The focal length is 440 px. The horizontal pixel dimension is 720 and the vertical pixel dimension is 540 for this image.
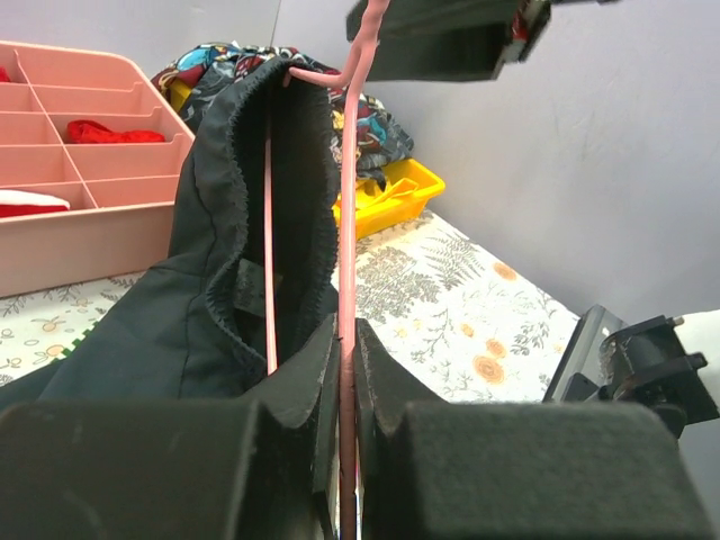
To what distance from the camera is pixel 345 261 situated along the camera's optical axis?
139 millimetres

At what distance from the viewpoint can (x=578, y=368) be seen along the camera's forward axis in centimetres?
54.6

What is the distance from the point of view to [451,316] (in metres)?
0.533

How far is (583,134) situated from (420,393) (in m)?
0.642

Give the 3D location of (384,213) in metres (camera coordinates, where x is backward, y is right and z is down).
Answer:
(-0.546, 0.041, -0.075)

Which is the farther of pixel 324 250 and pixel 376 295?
pixel 376 295

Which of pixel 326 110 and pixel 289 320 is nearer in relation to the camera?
pixel 326 110

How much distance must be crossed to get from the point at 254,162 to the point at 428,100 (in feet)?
1.723

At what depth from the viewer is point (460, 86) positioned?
26.58 inches

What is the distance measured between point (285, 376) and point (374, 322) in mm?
385

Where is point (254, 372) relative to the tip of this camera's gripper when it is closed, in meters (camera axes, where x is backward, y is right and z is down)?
(-0.116, -0.057, 0.042)

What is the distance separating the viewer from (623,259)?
630 millimetres

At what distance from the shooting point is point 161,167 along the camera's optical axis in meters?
0.477

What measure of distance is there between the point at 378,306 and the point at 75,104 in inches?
16.16

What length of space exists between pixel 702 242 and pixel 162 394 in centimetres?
65.9

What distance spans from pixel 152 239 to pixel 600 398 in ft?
1.432

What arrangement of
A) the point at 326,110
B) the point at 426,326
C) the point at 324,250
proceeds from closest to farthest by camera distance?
the point at 326,110 → the point at 324,250 → the point at 426,326

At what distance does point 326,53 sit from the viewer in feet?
2.590

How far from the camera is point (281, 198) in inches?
10.87

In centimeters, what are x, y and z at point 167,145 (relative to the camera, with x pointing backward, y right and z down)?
(-46.4, -19.5, -13.6)

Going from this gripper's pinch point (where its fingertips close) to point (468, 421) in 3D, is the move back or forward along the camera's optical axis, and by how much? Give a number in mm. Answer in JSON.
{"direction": "back", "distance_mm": 117}

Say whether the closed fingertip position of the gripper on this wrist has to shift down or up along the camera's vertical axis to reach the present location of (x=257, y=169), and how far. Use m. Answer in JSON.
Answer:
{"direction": "up", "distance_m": 0.082}

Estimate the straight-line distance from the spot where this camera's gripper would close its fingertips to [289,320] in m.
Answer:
0.150

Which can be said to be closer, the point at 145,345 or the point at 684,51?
the point at 145,345

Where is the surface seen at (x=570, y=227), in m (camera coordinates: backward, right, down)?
(-0.656, 0.328, -0.069)

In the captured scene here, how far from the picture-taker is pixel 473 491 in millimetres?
30

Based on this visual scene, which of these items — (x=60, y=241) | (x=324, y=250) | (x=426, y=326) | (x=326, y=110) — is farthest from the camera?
(x=426, y=326)
